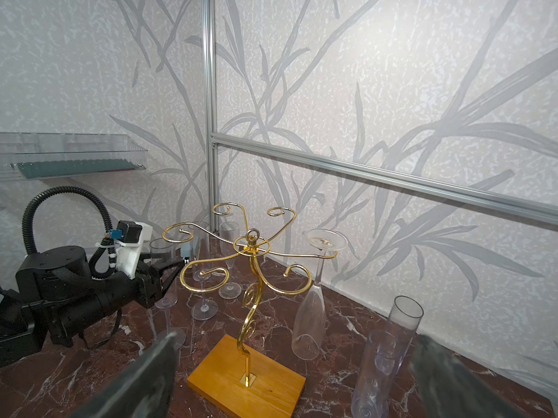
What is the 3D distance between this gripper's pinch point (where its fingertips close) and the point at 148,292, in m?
0.43

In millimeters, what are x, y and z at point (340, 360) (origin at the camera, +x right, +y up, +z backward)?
(150, -340, -554)

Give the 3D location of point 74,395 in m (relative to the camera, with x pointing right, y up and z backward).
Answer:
(-0.386, -0.333, -0.467)

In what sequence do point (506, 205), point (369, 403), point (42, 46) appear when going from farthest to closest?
point (42, 46) > point (506, 205) > point (369, 403)

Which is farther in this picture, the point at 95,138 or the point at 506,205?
the point at 95,138

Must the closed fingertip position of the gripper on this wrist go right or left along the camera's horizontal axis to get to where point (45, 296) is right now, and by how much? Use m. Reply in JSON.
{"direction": "left", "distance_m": 0.328}

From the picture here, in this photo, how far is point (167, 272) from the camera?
597 mm

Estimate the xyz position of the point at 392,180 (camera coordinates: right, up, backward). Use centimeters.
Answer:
(29.8, 6.9, -60.0)

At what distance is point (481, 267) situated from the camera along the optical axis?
21.72 inches

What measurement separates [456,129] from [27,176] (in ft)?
3.15

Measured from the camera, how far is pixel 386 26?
1.810ft

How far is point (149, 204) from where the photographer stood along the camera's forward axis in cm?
86.9

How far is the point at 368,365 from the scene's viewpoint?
1.214 ft

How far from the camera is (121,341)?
0.57 metres

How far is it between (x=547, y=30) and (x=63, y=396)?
110.3cm

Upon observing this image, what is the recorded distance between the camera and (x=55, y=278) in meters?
0.34

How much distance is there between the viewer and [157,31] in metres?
0.74

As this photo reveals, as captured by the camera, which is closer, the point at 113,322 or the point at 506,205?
the point at 506,205

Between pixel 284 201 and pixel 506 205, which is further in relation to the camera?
pixel 284 201

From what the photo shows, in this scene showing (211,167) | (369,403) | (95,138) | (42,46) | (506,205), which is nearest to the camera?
(369,403)

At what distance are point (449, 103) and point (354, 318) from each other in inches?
22.55

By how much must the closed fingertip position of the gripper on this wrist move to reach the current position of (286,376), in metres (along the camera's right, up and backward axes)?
(0.014, -0.281, -0.402)

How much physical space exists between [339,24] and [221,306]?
0.79 m

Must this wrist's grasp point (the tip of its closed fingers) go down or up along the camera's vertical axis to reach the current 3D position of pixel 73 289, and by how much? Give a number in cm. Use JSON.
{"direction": "down", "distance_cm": 5.8}

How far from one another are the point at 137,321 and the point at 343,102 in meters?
0.77

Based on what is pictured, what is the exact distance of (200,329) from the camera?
0.61 m

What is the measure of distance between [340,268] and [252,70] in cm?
69.5
